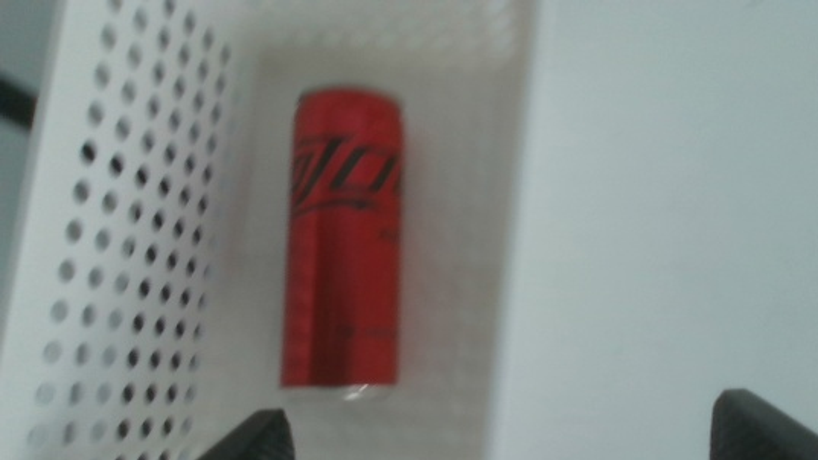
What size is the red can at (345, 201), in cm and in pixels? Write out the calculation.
Physical size ≈ 13.5 cm
Edge pixels: (339, 386), (349, 88)
Size in the image = √((349 - 339)² + (386 - 88)²) = 298 px
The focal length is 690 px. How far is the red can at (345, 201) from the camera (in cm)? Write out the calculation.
Distance from the camera = focal length × physical size / size in the image = 690 × 13.5 / 298 = 31.3 cm
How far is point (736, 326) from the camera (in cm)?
34.3
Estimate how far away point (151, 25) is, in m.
0.284
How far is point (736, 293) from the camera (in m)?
0.345
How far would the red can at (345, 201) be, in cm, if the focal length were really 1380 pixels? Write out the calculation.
Distance from the camera = focal length × physical size / size in the image = 1380 × 13.5 / 298 = 62.5 cm
